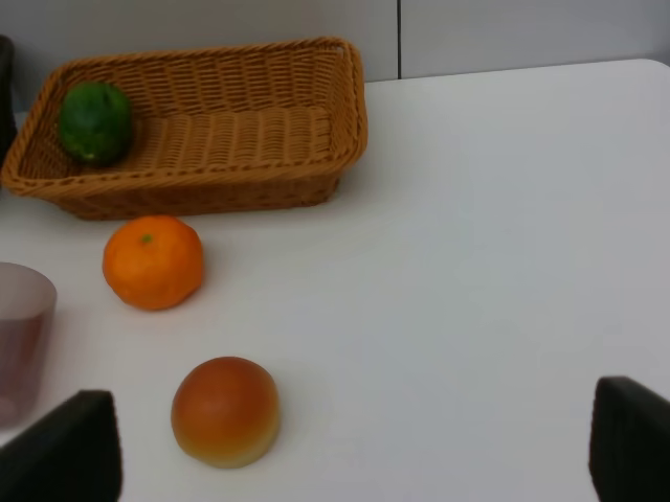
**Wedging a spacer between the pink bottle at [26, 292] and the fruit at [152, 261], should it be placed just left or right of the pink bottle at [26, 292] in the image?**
right

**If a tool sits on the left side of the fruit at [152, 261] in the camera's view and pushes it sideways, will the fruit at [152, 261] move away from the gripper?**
no

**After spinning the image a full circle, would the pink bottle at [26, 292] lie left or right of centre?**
left

